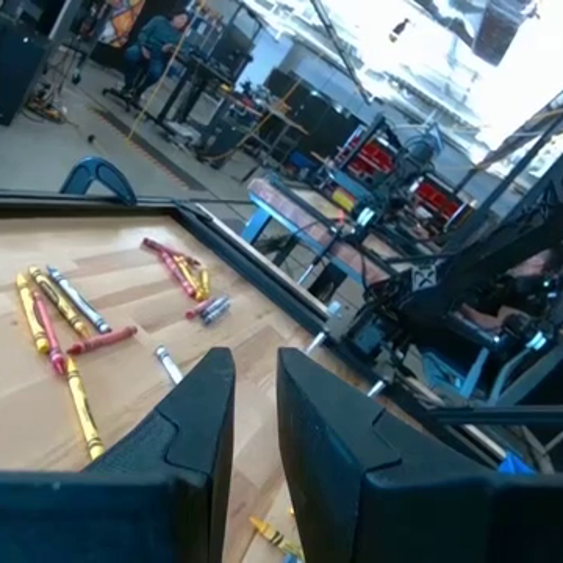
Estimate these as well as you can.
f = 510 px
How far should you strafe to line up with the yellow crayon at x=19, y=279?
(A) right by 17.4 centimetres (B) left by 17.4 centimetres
B
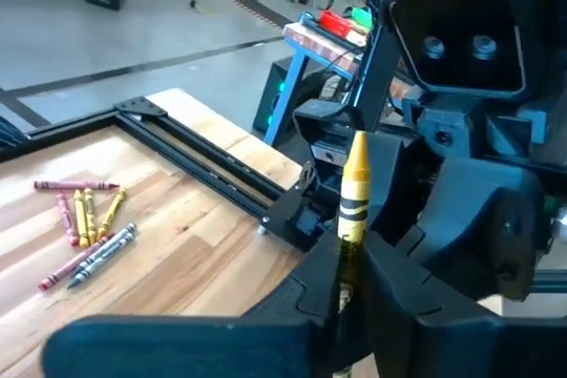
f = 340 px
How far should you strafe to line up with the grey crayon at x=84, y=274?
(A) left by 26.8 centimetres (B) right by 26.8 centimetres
A
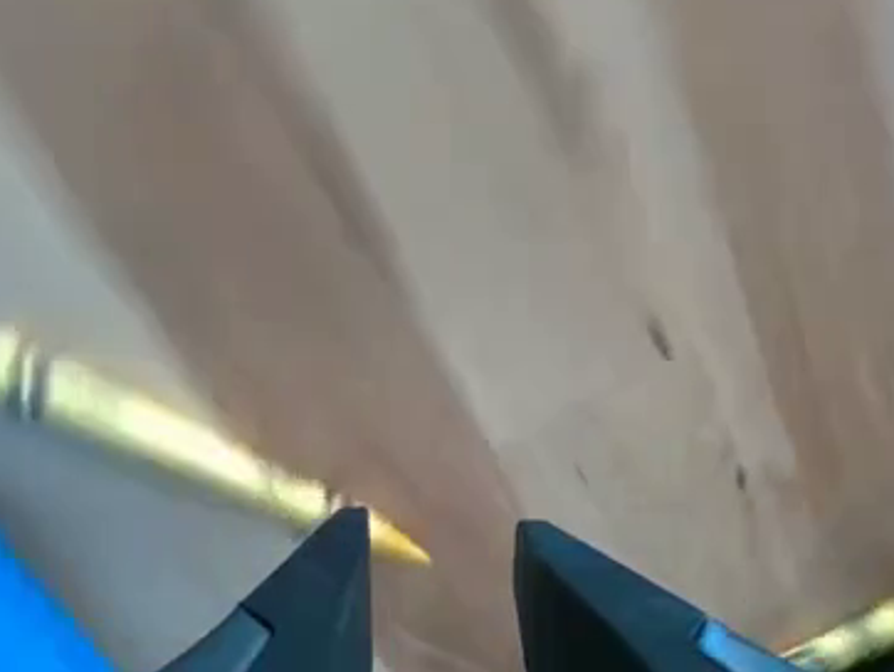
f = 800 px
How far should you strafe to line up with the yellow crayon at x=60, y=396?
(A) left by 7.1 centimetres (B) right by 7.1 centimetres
A
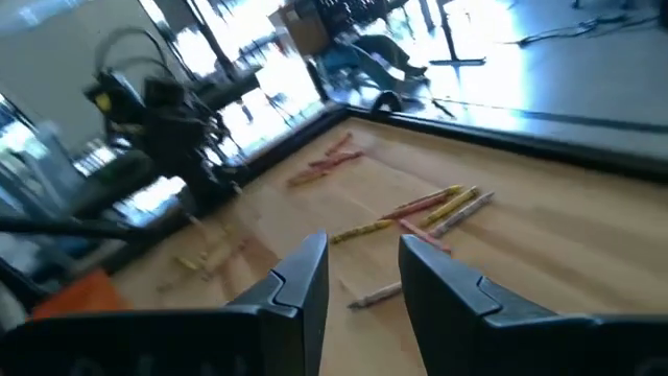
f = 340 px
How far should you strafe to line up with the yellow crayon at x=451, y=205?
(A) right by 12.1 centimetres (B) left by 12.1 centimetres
A
